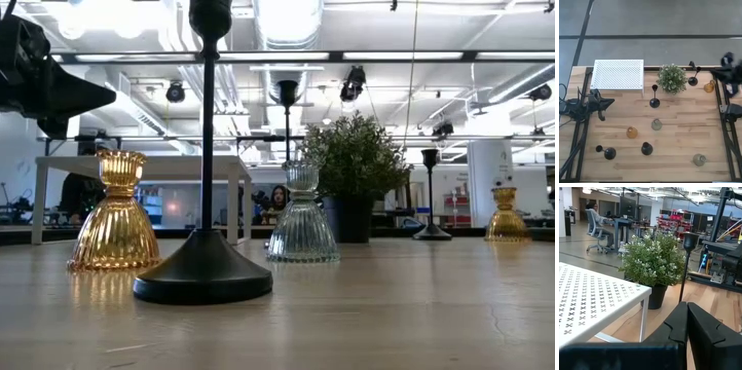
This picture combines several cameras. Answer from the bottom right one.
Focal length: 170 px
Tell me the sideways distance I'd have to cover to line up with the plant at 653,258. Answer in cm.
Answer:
5.9 cm to the left
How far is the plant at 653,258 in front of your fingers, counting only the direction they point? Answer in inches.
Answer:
12.2 in
